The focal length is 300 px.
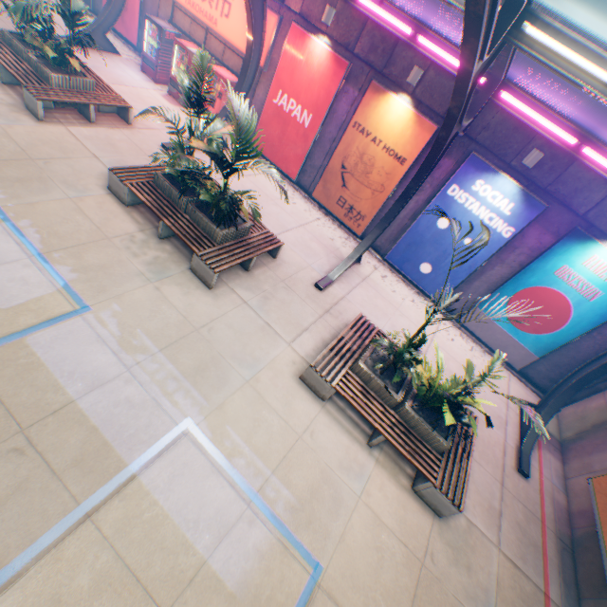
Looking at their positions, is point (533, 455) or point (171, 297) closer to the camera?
point (171, 297)

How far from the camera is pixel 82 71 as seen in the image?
909cm

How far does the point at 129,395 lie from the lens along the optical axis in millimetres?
5008

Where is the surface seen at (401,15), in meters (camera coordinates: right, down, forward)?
(2.57, -7.53, 7.94)

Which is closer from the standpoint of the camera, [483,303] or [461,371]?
[461,371]

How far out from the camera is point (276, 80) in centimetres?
1135

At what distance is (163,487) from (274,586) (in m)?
2.10

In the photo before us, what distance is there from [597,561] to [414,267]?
8.66 m

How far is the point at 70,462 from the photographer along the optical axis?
4.16m

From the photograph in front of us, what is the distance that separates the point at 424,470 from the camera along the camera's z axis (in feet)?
19.3

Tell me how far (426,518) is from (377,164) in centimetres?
1018

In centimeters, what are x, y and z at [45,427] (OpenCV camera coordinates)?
(-364, 175, 429)

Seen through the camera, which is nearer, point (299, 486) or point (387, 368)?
point (299, 486)

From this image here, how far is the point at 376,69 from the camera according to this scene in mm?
9609

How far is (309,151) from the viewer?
11797mm

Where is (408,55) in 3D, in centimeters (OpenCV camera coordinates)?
(312, -737, 902)

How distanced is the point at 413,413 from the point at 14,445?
6544 mm

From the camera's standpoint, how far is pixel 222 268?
697 centimetres

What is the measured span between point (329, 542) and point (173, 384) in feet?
12.2

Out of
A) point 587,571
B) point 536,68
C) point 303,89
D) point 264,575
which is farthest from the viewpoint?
point 303,89

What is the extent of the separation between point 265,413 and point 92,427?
2762mm

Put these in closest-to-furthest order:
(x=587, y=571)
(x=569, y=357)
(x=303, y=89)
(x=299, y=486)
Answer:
(x=299, y=486), (x=587, y=571), (x=569, y=357), (x=303, y=89)

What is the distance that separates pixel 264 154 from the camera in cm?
1290
